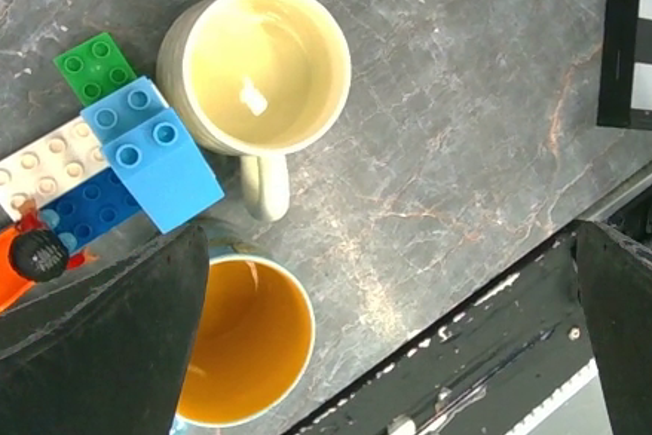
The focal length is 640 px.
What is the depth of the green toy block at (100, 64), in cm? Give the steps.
True span ≈ 3.1 cm
Opposite edges: (70, 84), (120, 52)
Span in pixels = √((120 - 70)² + (84 - 52)²) = 59 px
Depth = focal length × true span / span in pixels = 640 × 3.1 / 59 = 33.6 cm
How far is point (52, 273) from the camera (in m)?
0.309
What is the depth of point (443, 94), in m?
0.477
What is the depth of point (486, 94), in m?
0.493
